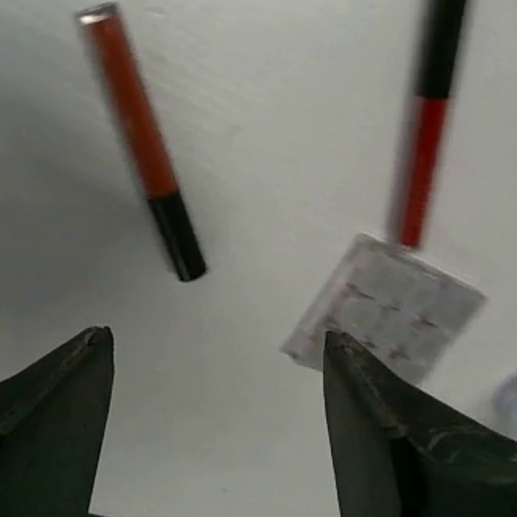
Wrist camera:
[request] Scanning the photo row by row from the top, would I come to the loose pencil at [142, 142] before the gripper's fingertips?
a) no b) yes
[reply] b
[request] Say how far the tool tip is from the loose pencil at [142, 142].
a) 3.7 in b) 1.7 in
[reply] a
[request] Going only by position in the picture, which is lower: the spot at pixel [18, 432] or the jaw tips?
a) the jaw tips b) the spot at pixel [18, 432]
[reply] b
